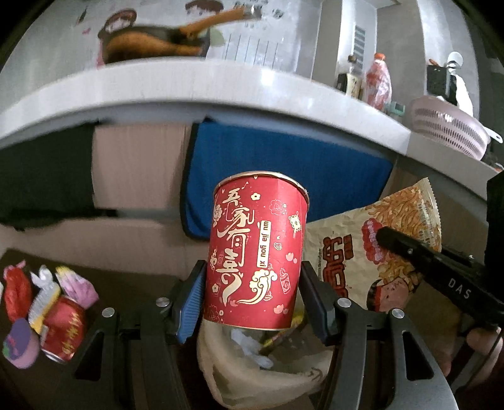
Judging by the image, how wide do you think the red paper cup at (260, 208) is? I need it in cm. 4.9
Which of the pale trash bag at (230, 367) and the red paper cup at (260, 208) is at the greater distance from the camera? pale trash bag
